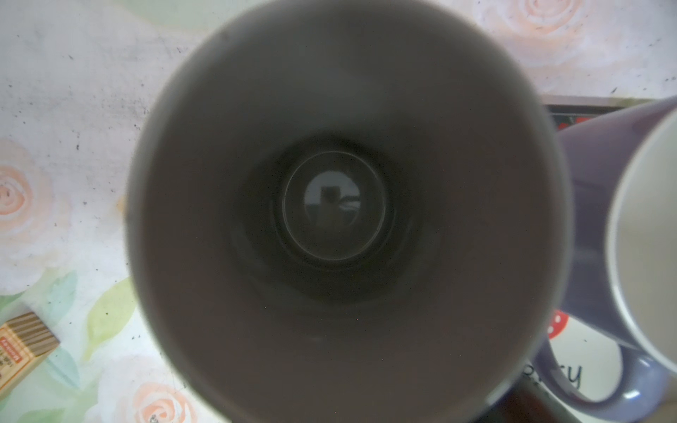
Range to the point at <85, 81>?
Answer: about 15.8 cm
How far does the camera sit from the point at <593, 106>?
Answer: about 14.5 cm
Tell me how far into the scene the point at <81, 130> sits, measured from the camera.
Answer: about 15.9 cm
